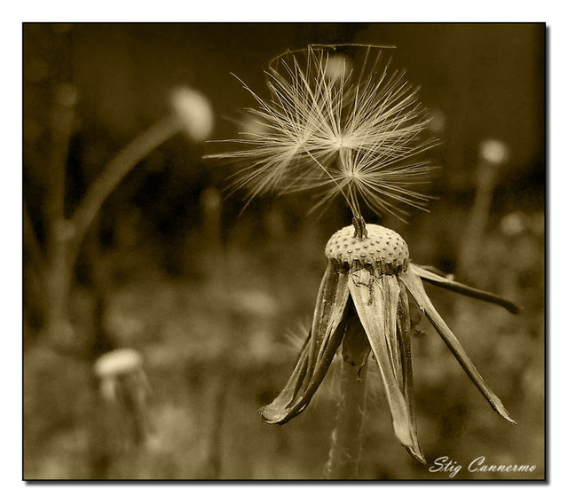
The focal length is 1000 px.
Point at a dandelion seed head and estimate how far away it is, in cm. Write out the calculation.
Position in the image: (337, 131)
Opposite edges: (250, 112), (431, 145)
Size in the image = √((431 − 250)² + (145 − 112)²) = 184 px
True size ≈ 2.2 cm
Depth = focal length × true size ÷ size in the image = 1000 × 2.2 ÷ 184 = 12.0 cm
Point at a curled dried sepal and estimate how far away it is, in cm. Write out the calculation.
Position in the image: (407, 368)
Opposite edges: (400, 288), (416, 459)
Size in the image = √((416 − 400)² + (459 − 288)²) = 172 px
True size ≈ 1.8 cm
Depth = focal length × true size ÷ size in the image = 1000 × 1.8 ÷ 172 = 10.5 cm
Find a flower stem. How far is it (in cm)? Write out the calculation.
Position in the image: (348, 425)
Opposite edges: (342, 478), (354, 365)
Size in the image = √((354 − 342)² + (478 − 365)²) = 114 px
True size ≈ 1.3 cm
Depth = focal length × true size ÷ size in the image = 1000 × 1.3 ÷ 114 = 11.4 cm
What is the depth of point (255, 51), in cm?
12.2
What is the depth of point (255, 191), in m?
0.123
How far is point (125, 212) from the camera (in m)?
0.124
